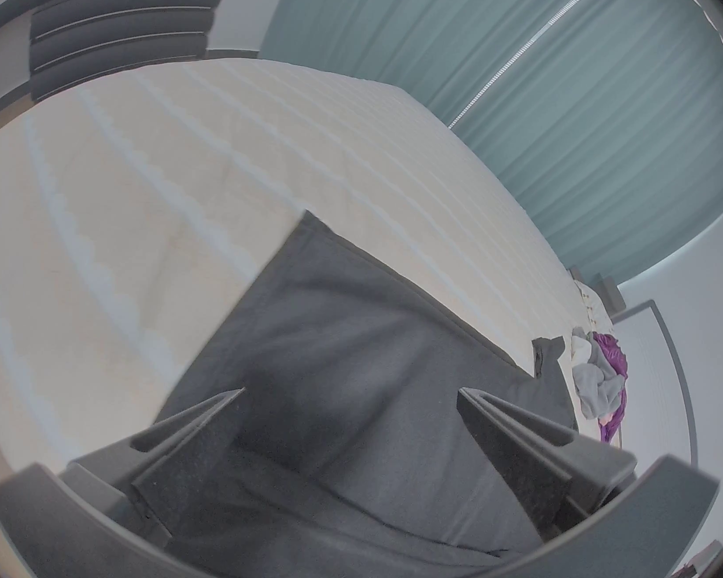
### Estimate depth: the point at 311,270. [mm] No need to be exact.
approximately 166mm

### Is the point at 343,128 less than 170mm out from the lens? True or false?
false

### what is distance of the point at 412,312 to the camera
[mm] No need to be exact.
approximately 206mm

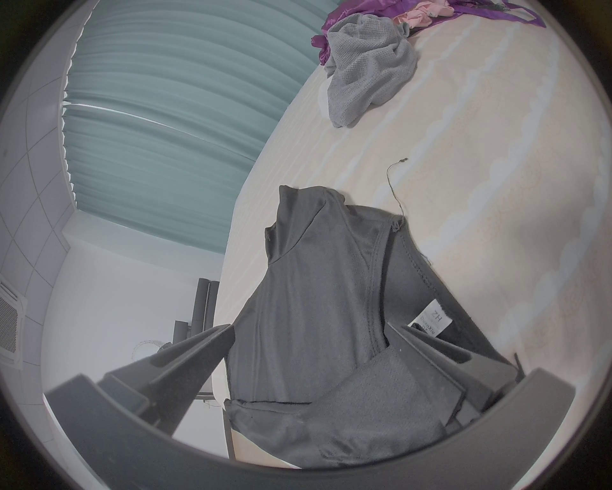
### Estimate depth: the point at 312,233. [mm] No need to be exact.
approximately 242mm

### Is the point at 208,268 less than 1100mm out from the lens? True or false?
false

### what is distance of the point at 191,214 to the camera
[mm] No need to be exact.
approximately 1723mm

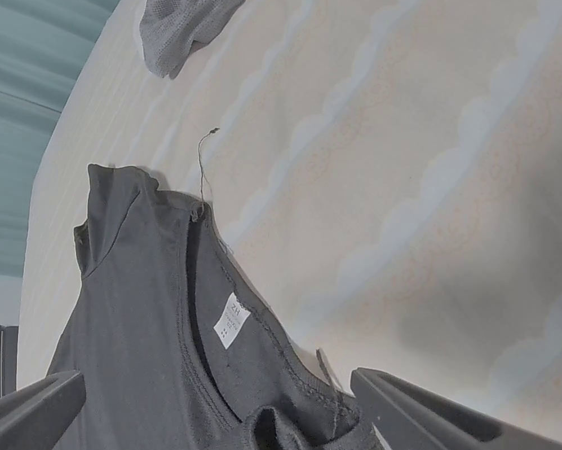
### Estimate depth: the point at 280,265. [mm] No need to be exact.
approximately 169mm

### Is the point at 367,438 less than 45mm out from the lens? True or false?
false

### what is distance of the point at 120,25 to the camera
[mm] No need to be exact.
approximately 641mm

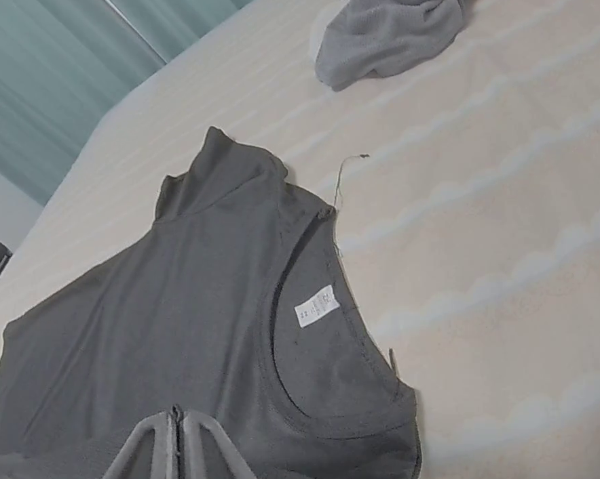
### Estimate depth: the point at 276,341. [mm] No need to be exact.
approximately 259mm

### Is the point at 421,0 less than 500mm out from the lens? True or false?
true

### what is distance of the point at 355,378 to the camera
[mm] No need to be exact.
approximately 209mm

